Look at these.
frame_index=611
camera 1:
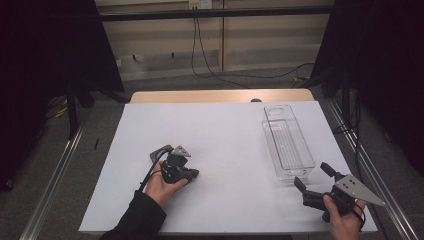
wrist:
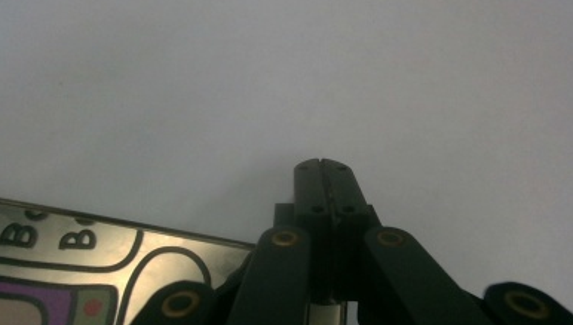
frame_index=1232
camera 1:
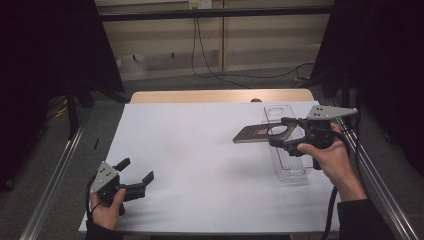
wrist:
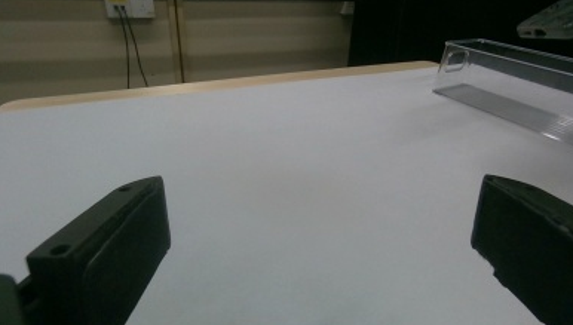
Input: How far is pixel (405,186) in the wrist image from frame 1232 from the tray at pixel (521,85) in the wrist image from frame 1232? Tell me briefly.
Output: Around 0.244 metres, point to point.
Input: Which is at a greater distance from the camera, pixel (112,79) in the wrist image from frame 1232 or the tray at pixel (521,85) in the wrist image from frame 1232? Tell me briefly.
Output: Pixel (112,79) in the wrist image from frame 1232, by depth.
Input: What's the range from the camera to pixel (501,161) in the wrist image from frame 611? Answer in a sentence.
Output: I'd say 0.136 metres.
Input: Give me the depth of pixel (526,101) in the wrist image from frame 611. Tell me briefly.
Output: 0.152 metres, roughly.
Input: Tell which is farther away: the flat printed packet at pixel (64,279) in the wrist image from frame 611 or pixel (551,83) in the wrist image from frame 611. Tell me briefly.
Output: Pixel (551,83) in the wrist image from frame 611, I'd say.
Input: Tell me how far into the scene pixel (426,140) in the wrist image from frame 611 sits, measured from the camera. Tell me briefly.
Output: Roughly 0.132 metres from the viewpoint.
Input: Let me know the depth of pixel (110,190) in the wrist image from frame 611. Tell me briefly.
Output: 0.102 metres, roughly.
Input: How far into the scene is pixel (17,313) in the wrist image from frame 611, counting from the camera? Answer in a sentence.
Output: That's 0.069 metres.
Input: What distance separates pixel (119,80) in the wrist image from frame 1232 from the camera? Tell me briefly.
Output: About 1.345 metres.
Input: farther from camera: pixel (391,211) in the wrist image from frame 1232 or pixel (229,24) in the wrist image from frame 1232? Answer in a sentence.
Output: Pixel (229,24) in the wrist image from frame 1232 is more distant.
